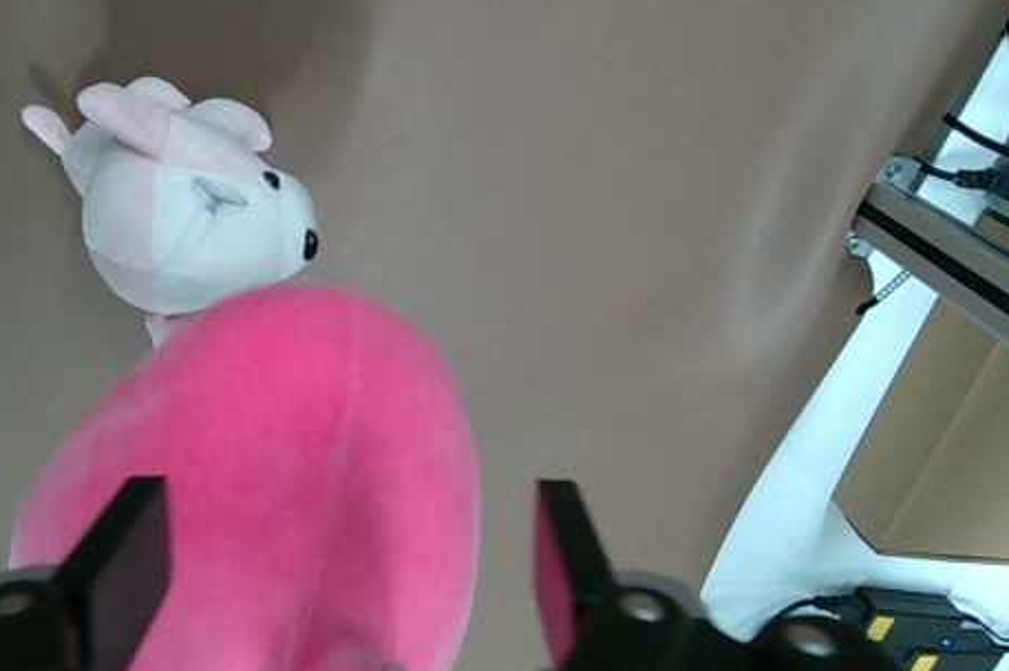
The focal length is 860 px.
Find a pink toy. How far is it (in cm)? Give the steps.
Pixel: (303, 422)
Edge pixels: (20, 517), (478, 517)
Apparent size = 478 − 20 = 458 px
Physical size ≈ 10.0 cm
Distance from the camera = focal length × physical size / apparent size = 860 × 10.0 / 458 = 18.8 cm
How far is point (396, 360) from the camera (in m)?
0.197
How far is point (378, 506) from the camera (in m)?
0.173
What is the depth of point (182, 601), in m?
0.159
